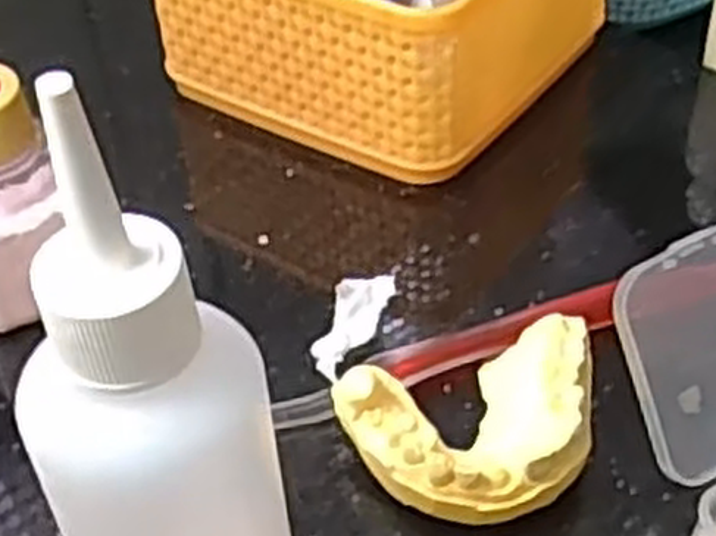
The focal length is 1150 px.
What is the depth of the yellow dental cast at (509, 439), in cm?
29.8
